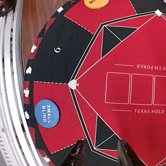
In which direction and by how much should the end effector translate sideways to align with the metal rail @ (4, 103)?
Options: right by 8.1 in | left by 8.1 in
left by 8.1 in
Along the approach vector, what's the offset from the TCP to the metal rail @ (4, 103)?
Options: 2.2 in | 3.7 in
3.7 in
